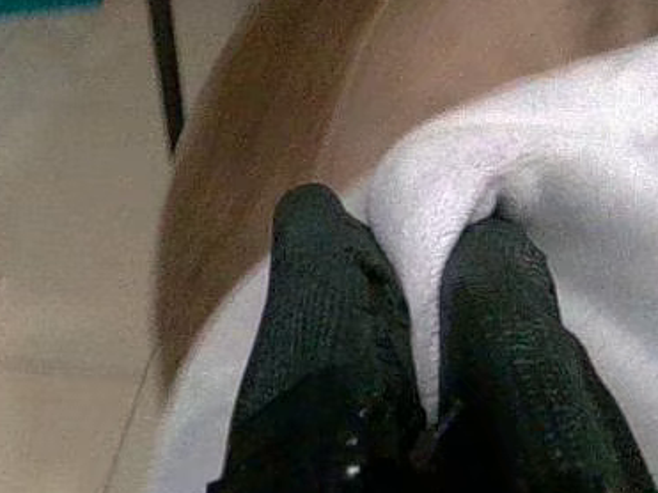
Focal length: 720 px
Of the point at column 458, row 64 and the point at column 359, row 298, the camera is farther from the point at column 458, row 64.
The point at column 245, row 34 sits 15 in from the camera.
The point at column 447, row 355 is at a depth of 3 in.
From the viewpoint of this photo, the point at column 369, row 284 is 3 in away.
